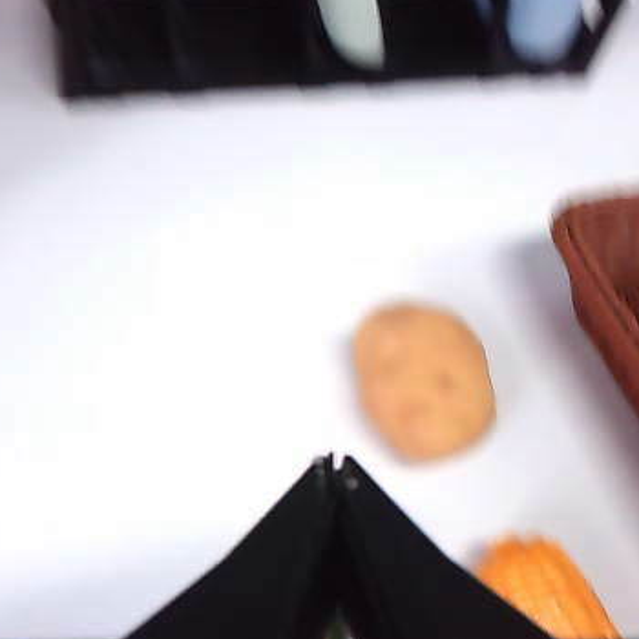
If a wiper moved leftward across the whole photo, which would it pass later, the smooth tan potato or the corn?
The smooth tan potato
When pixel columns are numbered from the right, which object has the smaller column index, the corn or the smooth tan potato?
The corn
